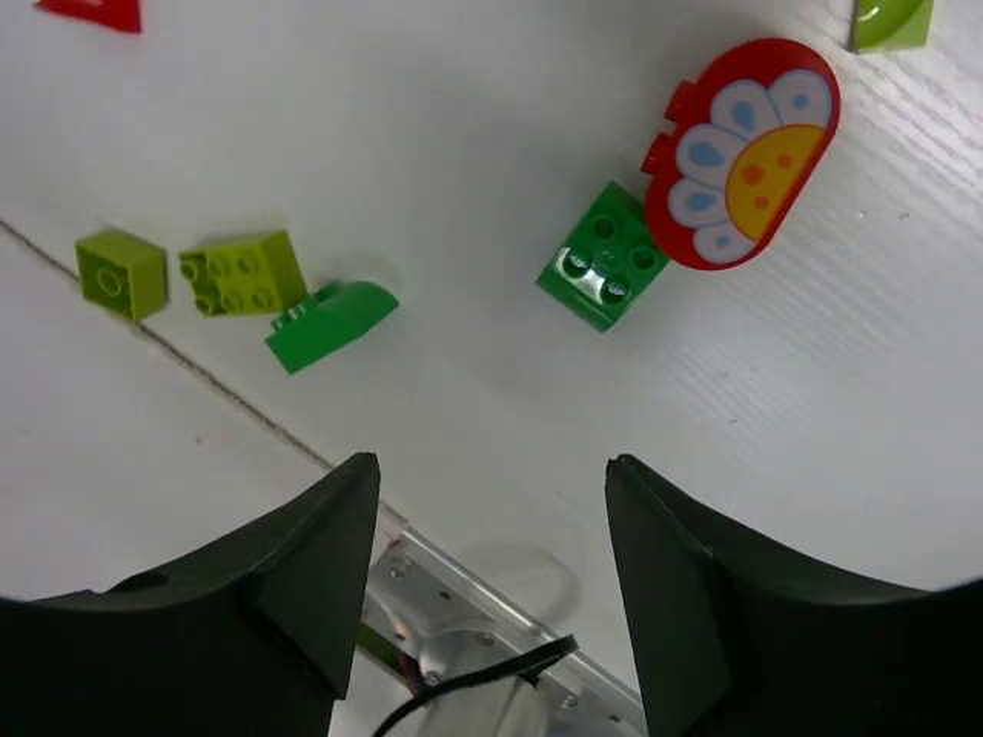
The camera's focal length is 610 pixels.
Query: If a scanner read the photo column by column starting from the right, which would it reach first: the green brick at pixel (608, 260) or the yellow-green brick at pixel (248, 275)?
[A] the green brick [B] the yellow-green brick
Result: A
Query: If a tape measure were stretched from the yellow-green brick at pixel (248, 275) to the green brick at pixel (608, 260), which way would it unroll in the image, right or left?
[A] left [B] right
Result: B
